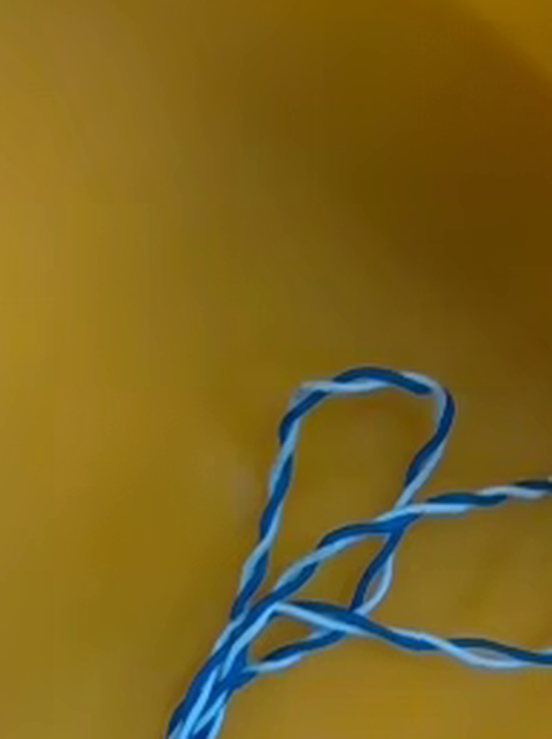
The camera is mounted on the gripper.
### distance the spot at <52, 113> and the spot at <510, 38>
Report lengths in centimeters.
~5.1cm

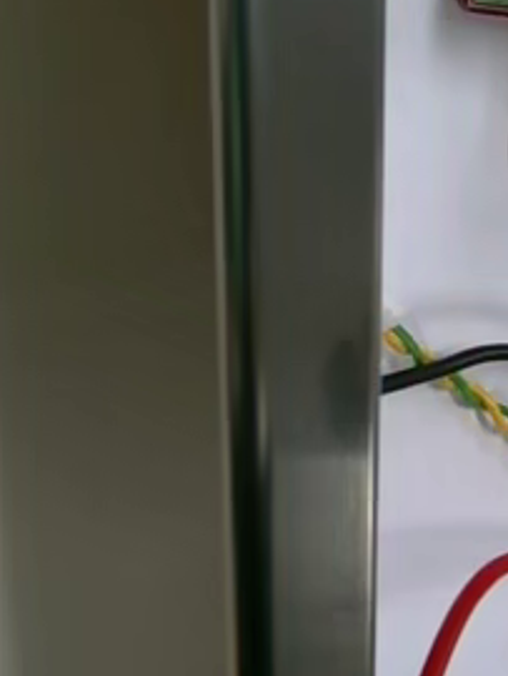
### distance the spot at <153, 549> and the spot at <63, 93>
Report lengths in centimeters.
~5.8cm

